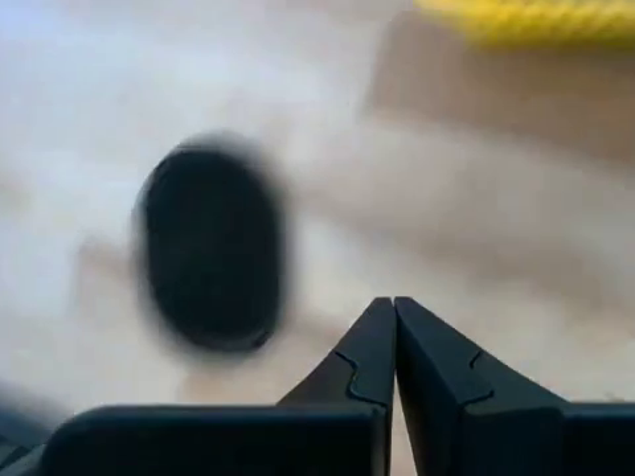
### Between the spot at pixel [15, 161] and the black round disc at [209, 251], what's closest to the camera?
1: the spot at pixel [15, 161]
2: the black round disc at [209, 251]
2

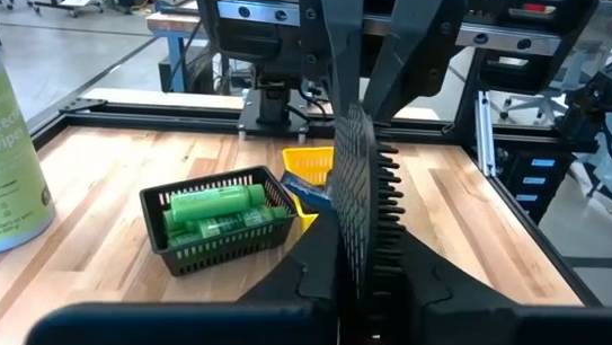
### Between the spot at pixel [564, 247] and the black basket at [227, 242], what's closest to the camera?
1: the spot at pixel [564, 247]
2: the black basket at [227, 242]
2

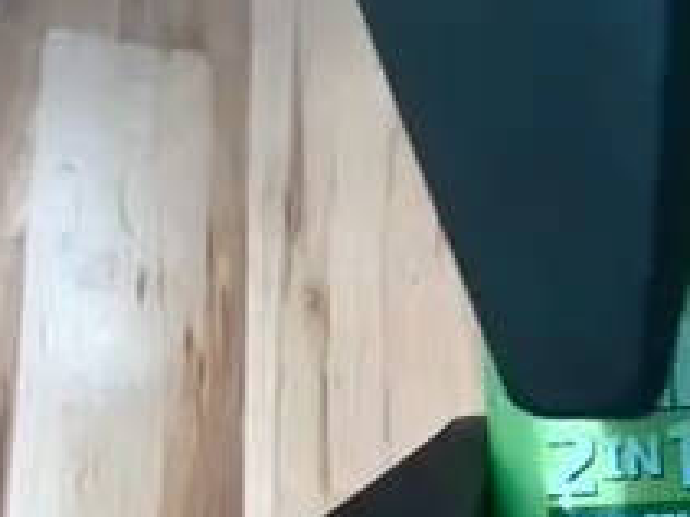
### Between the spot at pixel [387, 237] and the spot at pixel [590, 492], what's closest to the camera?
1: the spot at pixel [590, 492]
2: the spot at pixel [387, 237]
1

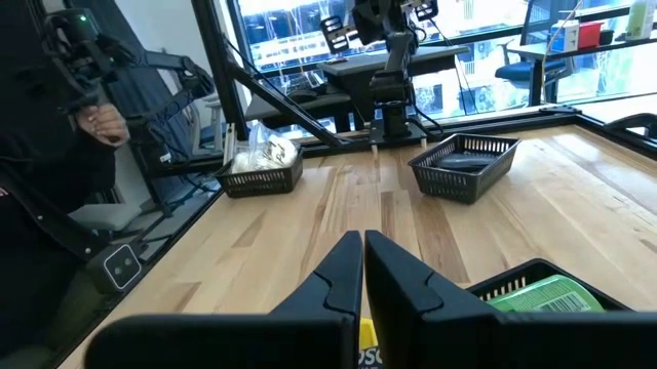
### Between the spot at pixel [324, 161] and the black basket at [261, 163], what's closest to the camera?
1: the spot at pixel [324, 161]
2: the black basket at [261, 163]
2

